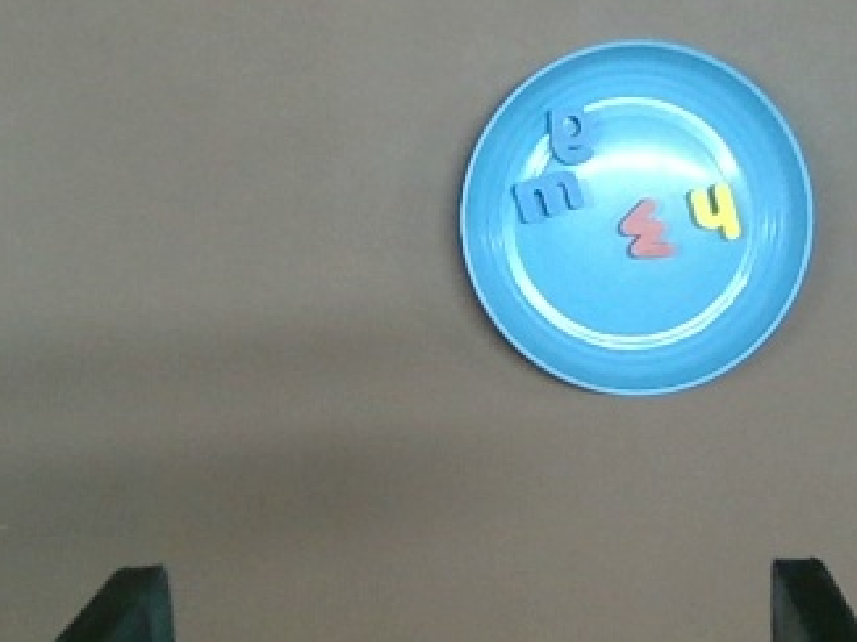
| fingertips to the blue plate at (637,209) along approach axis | 42.3 cm. |
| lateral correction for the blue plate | Right. |
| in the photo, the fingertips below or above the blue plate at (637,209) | Below. |
